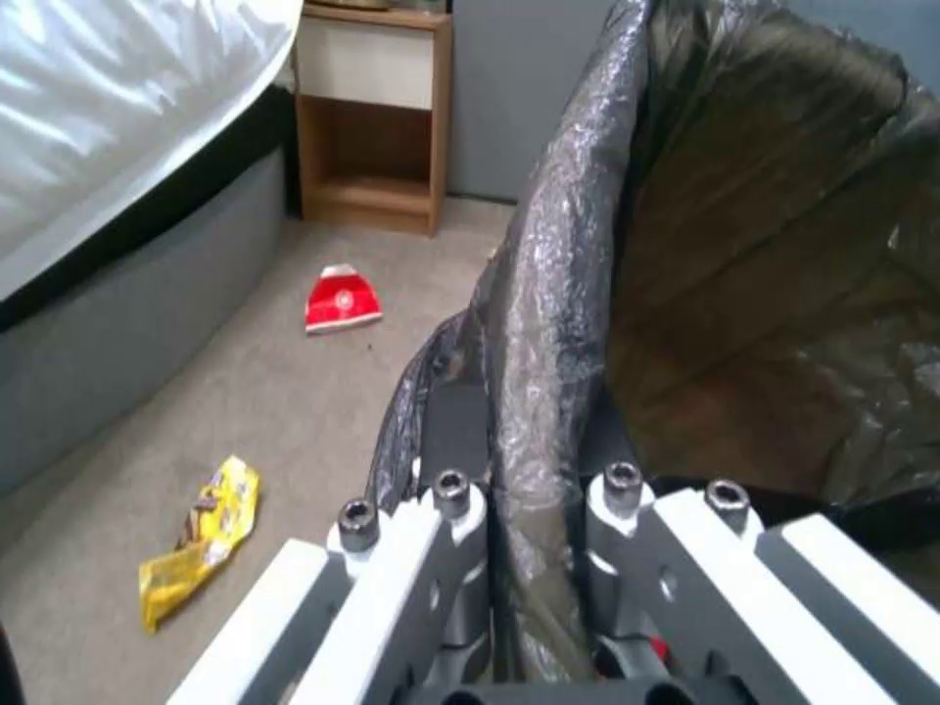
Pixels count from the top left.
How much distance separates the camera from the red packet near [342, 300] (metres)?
1.034 metres

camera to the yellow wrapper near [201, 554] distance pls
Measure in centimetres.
57.9 centimetres

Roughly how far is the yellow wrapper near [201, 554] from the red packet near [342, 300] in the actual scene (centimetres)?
53.3 centimetres

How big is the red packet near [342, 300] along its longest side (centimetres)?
15.0 centimetres

